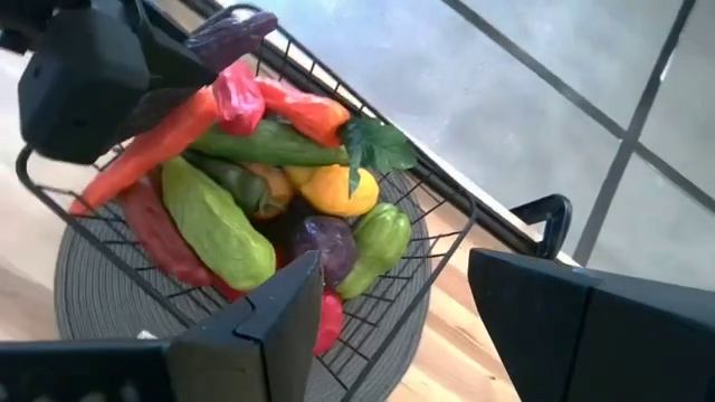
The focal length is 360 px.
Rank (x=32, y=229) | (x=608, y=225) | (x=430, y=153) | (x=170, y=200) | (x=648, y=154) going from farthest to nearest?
(x=648, y=154)
(x=608, y=225)
(x=430, y=153)
(x=32, y=229)
(x=170, y=200)

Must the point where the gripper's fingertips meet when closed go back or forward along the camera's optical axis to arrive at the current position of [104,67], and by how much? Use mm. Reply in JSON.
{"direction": "forward", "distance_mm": 40}

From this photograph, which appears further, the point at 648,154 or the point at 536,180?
the point at 648,154

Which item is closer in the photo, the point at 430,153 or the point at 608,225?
the point at 430,153

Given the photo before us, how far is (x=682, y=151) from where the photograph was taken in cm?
182.5

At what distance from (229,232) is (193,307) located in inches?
5.22

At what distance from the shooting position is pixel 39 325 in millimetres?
321

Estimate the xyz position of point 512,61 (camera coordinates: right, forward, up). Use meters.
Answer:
(0.689, 1.685, 0.658)

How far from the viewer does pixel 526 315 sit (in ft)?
0.251

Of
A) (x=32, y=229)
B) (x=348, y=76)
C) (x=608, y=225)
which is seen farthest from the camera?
(x=608, y=225)

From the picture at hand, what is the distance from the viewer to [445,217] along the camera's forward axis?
452mm

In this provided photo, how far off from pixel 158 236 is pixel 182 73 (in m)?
0.129

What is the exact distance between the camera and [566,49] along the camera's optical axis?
1806 mm

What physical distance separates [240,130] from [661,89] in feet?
7.887

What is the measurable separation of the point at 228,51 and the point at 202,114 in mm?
54

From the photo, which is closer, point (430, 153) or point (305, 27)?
point (430, 153)

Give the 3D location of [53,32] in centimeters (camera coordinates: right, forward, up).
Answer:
(-13.5, 15.5, 7.3)

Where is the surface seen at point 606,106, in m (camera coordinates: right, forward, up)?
(1.189, 1.770, 0.473)

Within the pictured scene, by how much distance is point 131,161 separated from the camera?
0.265 meters

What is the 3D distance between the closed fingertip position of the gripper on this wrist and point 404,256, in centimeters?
32.1

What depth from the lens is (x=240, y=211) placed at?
0.942ft

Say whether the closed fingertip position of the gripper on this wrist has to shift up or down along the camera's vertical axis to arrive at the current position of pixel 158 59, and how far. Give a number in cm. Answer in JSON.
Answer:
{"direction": "up", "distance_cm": 9.8}

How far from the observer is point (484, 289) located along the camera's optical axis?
96mm

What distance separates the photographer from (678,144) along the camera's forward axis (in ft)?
6.005

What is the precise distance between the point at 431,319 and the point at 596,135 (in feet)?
5.584

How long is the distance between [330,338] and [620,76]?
2.184 meters

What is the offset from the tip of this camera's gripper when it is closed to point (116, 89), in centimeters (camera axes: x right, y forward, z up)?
(-11.8, 4.6, 6.7)
